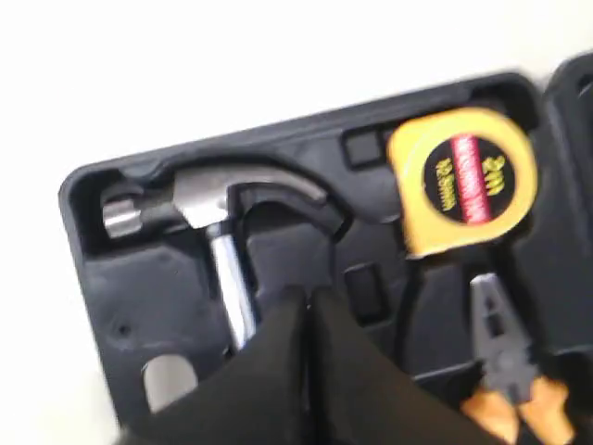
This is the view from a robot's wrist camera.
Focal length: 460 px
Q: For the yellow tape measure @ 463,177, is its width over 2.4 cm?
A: yes
